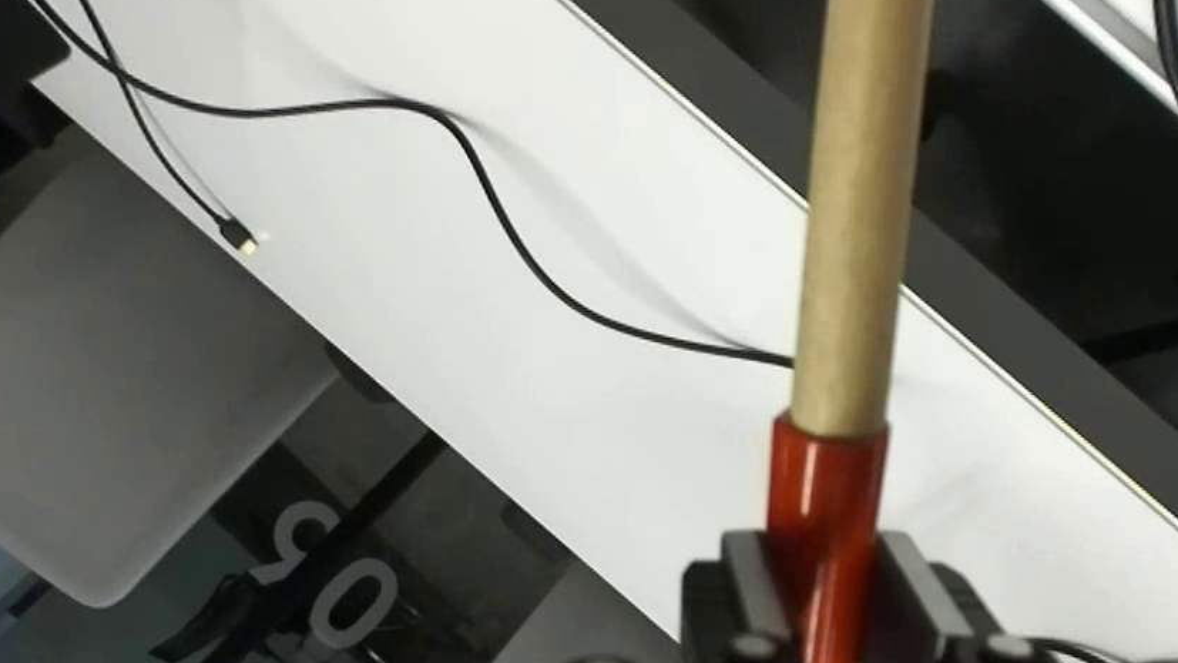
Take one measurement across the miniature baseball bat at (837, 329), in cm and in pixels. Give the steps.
Physical size ≈ 1.4 cm
Edge pixels: (798, 325), (894, 336)
Size in the image = sqrt((894 - 798)^2 + (336 - 325)^2) = 97 px
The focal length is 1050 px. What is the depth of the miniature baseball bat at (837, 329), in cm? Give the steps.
Depth = focal length * physical size / size in the image = 1050 * 1.4 / 97 = 15.2 cm
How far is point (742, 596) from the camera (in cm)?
14.6
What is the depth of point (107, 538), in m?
1.368
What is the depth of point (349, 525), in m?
2.448
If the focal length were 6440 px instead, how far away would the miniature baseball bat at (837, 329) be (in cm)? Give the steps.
Depth = focal length * physical size / size in the image = 6440 * 1.4 / 97 = 92.9 cm
